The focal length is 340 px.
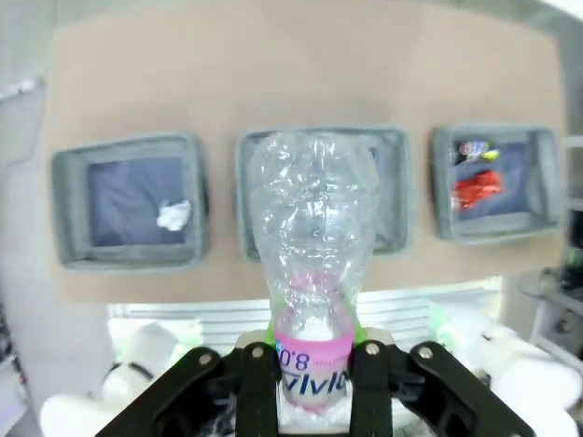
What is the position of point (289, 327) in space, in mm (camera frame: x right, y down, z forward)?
(-1, 36, 109)

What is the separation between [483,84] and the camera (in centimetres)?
59.8

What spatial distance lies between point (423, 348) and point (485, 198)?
2.080 feet

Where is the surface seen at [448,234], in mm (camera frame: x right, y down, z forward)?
(284, 28, 570)

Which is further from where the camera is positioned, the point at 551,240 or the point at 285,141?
the point at 551,240

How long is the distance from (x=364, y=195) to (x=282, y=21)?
1.914 ft

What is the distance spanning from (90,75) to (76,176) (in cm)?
20.6

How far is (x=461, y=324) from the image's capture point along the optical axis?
2.452 feet

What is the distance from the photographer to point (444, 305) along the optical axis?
31.51 inches

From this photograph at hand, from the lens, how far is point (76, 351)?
152.2 cm

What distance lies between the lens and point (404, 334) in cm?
81.0

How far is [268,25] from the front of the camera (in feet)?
1.844

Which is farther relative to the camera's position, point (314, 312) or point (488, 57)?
point (488, 57)

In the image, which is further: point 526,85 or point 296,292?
point 526,85

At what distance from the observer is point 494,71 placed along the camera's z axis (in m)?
0.595

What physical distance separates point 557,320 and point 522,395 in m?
1.842

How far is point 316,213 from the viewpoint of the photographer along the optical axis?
0.105 meters

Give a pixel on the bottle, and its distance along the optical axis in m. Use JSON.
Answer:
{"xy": [315, 227], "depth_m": 0.105}
